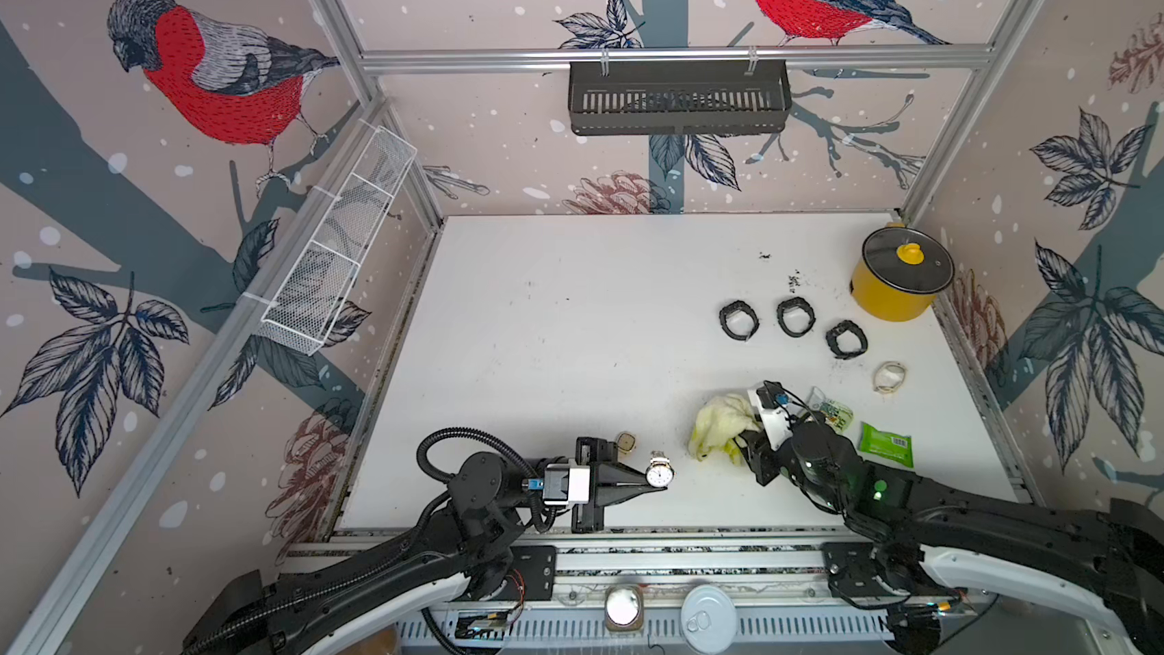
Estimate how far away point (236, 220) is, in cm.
70.2
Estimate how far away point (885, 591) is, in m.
0.73
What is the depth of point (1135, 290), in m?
0.66
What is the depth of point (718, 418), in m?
0.79
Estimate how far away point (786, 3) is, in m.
0.90
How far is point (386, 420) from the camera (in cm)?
93.0
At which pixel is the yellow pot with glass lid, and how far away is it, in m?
(898, 272), 0.985 m
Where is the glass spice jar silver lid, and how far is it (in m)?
(624, 601), 0.635 m
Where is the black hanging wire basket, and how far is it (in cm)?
(638, 98), 108.3 cm
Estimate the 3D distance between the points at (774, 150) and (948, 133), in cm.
36.3
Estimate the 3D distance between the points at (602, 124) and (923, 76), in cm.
65.4
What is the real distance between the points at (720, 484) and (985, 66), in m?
0.92
